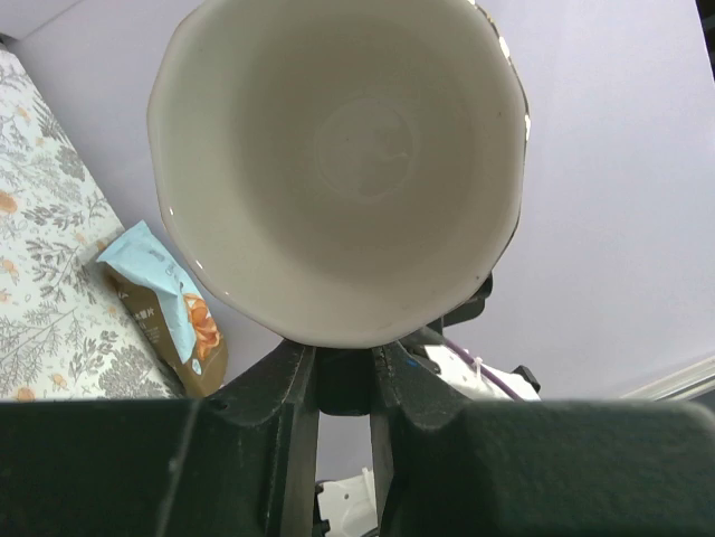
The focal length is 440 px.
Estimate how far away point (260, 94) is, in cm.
11.2
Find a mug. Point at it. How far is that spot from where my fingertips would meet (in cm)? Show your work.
Where the fingertips would meet: at (344, 325), depth: about 14.9 cm
Mug: at (339, 140), depth: about 12.3 cm
Ahead = object depth - fingertip depth = 12.3 - 14.9 = -2.6 cm
Right of the fingertips: about -0.1 cm
Down from the fingertips: about -5.5 cm
Distance = sqrt(ahead^2 + right^2 + down^2) = sqrt((-2.6)^2 + (-0.1)^2 + (-5.5)^2) = 6.1 cm
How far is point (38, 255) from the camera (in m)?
0.500
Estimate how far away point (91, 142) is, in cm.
70.9
